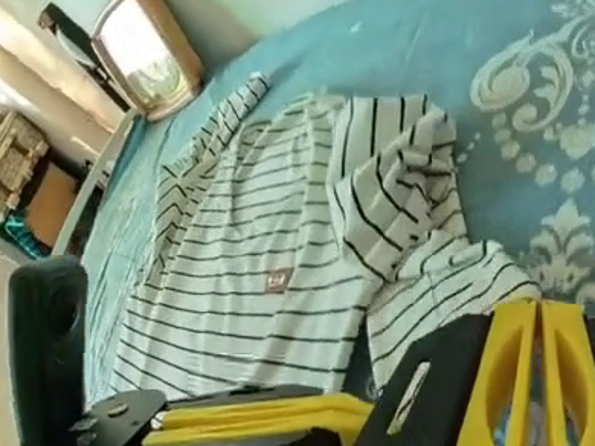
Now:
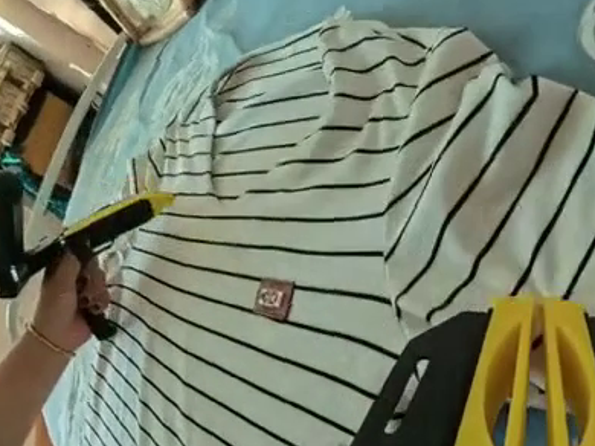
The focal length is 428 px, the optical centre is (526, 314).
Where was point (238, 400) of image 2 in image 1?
[256, 347]
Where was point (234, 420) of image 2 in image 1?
[252, 361]
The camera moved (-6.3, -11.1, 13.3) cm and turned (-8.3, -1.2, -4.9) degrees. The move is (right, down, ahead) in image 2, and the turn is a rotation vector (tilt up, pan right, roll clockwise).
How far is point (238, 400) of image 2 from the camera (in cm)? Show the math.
In image 1: (256, 347)
Lens distortion: too large to triangulate
Depth ≈ 26.9 cm
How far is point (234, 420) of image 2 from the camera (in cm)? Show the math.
In image 1: (252, 361)
Lens distortion: too large to triangulate
Depth ≈ 26.7 cm
